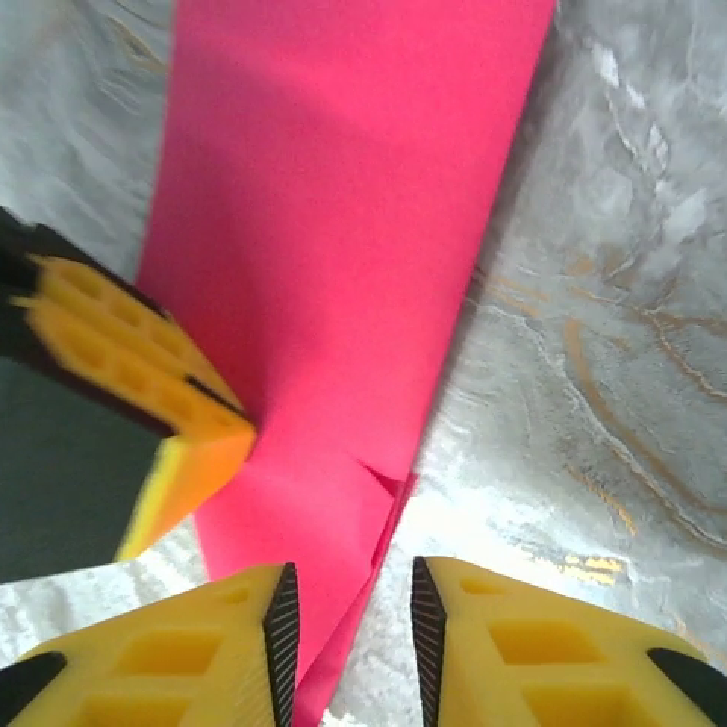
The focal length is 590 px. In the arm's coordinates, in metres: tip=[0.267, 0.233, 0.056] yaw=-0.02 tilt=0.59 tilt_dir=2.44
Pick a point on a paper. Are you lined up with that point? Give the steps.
Paper: at (338, 132)
Where the gripper would land: (447, 503)
Offset right in the picture ≈ -0.024 m
Offset up in the picture ≈ 0.085 m
Picture right, in the arm's axes = (cos(yaw), sin(yaw)) = (cos(-0.02), sin(-0.02)) = (1.000, -0.020)
Picture up, in the arm's axes = (-sin(yaw), cos(yaw)) = (0.020, 1.000)
Move = offset right * picture right + offset up * picture up = -0.024 * (1.000, -0.020) + 0.085 * (0.020, 1.000) = (-0.022, 0.085) m
New position = tip + move = (0.267, 0.233) + (-0.022, 0.085) = (0.245, 0.318) m
Length of the move = sqrt((-0.022)^2 + 0.085^2) = 0.088 m
Lined up (within 0.02 m)? 0.088 >= 0.02, so no
